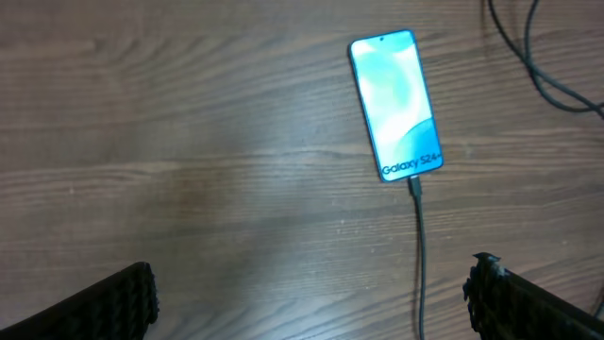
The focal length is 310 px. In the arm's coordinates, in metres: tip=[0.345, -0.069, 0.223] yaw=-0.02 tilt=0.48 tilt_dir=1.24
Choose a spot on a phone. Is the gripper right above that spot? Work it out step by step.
Phone: at (384, 55)
Spot straight below the gripper: (267, 202)
Gap right in the image ≈ 0.124 m
Gap up in the image ≈ 0.160 m
Image right, in the arm's axes = (cos(yaw), sin(yaw)) = (cos(-0.02), sin(-0.02)) = (1.000, -0.020)
Image up, in the arm's axes = (-sin(yaw), cos(yaw)) = (0.020, 1.000)
Move = gap right × image right + gap up × image up = 0.124 × (1.000, -0.020) + 0.160 × (0.020, 1.000) = (0.127, 0.158) m
Target = tip + move = (0.345, -0.069) + (0.127, 0.158) = (0.472, 0.089) m
Length of the move = √(0.127² + 0.158²) = 0.203 m
Lined up (within 0.02 m)? 0.203 ≥ 0.02, so no
